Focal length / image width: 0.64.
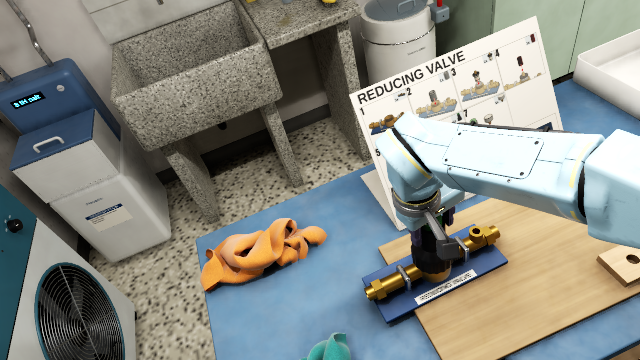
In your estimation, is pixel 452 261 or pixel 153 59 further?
pixel 153 59

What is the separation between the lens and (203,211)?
6.911 feet

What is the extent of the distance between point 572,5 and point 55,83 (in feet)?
7.686

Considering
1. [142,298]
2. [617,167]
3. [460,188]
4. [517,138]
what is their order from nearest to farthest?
[617,167] → [517,138] → [460,188] → [142,298]

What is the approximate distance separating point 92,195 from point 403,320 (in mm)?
1597

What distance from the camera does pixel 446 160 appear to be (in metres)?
0.462

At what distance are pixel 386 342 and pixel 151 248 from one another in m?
1.748

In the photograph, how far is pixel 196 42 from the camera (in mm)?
2007

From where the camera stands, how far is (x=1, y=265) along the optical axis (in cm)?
117.4

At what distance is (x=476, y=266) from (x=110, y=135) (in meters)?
1.729

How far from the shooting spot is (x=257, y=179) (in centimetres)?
234.4

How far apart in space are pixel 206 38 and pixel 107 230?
40.80 inches

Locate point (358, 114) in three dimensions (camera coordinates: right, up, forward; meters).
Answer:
(0.074, 0.127, 0.802)

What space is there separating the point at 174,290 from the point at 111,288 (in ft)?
0.946

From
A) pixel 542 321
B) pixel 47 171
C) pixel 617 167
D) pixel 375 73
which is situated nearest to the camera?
pixel 617 167

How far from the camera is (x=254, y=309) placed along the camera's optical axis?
32.31 inches

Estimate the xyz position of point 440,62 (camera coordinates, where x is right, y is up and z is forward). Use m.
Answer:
(0.237, 0.231, 0.816)

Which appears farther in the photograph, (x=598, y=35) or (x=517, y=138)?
(x=598, y=35)

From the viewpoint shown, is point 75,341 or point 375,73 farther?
point 375,73

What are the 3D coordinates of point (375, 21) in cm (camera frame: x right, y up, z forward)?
(25.7, 73.5, 192.4)

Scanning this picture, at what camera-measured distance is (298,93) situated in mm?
2424

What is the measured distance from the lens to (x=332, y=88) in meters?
2.233

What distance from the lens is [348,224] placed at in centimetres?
91.5
